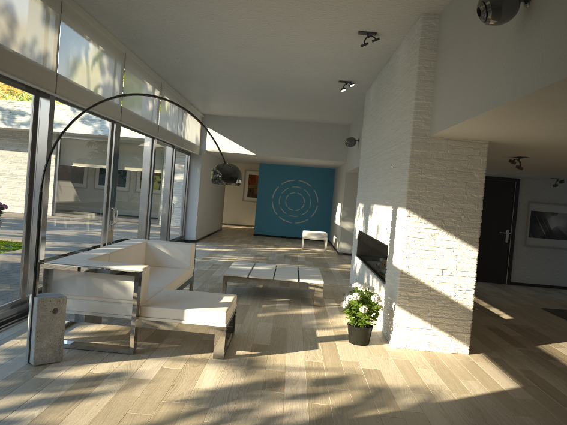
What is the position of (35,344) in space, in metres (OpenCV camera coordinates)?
(-1.71, 0.91, 3.65)

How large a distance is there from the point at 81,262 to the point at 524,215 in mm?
8200

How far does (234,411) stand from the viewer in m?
3.20

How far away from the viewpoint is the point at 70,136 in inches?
218

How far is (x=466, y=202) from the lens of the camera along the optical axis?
4.84 meters

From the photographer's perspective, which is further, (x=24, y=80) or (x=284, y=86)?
(x=284, y=86)

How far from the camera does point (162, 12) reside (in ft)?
17.4

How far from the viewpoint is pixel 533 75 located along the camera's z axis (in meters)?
2.75

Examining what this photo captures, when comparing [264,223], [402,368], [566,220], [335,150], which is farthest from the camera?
[264,223]

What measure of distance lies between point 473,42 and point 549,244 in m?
7.20

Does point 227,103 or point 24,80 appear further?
point 227,103

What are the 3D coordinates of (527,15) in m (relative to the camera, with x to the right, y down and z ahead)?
(1.31, -1.06, 2.88)

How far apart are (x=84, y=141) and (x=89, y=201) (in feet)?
2.35

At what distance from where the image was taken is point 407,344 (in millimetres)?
4895

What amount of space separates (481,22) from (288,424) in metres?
2.90

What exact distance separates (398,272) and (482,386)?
1225 mm

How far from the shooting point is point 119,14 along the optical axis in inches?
216

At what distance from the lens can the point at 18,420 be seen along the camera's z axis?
285cm

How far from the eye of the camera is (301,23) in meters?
5.32

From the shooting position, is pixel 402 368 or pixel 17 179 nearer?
pixel 402 368

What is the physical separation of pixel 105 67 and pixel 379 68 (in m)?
3.41

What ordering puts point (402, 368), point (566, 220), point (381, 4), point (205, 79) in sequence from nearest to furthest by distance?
point (402, 368) < point (381, 4) < point (205, 79) < point (566, 220)

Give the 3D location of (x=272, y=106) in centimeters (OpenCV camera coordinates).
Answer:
(-23, -212, 1066)
